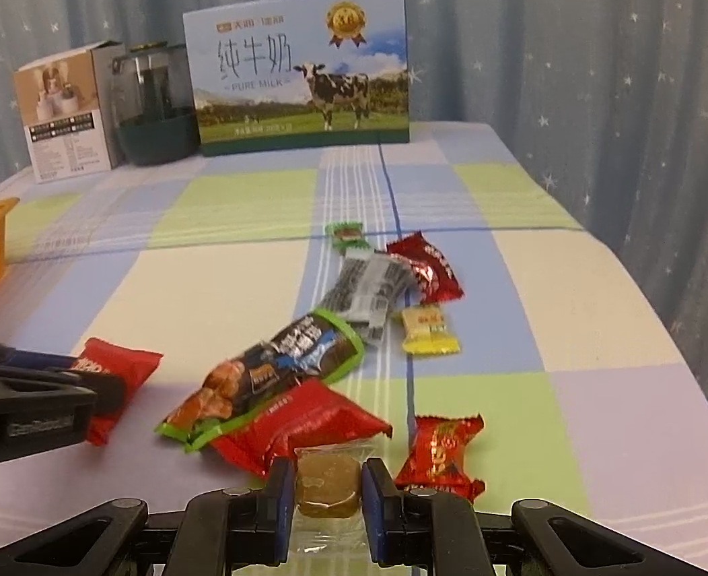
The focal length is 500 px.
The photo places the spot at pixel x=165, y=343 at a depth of two hundred ninety-seven millimetres.
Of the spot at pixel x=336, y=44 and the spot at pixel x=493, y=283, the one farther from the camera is the spot at pixel x=336, y=44.
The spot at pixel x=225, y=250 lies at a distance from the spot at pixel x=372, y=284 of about one hundred fifty-two millimetres.
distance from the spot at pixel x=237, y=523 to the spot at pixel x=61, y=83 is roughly six hundred ninety-eight millimetres
